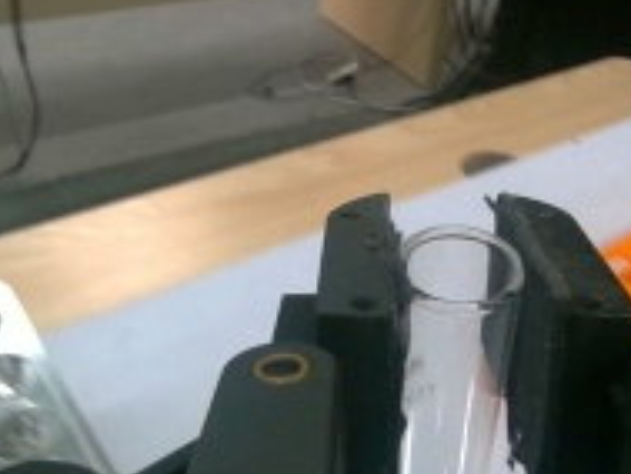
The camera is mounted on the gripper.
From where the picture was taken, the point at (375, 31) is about 2.11 m away.
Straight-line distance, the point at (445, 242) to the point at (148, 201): 0.36 m.
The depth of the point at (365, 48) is 2.17 m.
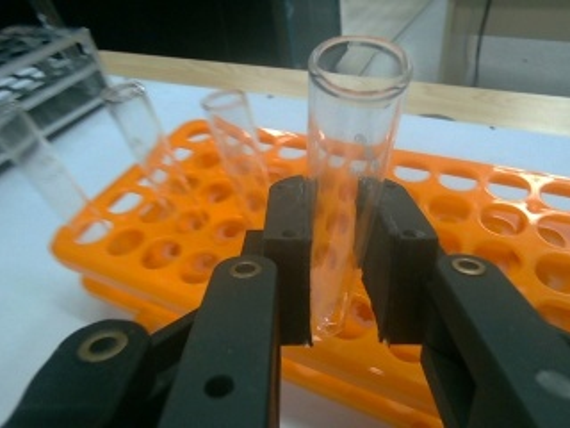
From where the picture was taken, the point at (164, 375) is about 0.07 m away.
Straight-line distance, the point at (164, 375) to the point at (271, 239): 0.03 m.
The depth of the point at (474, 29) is 1.27 m.
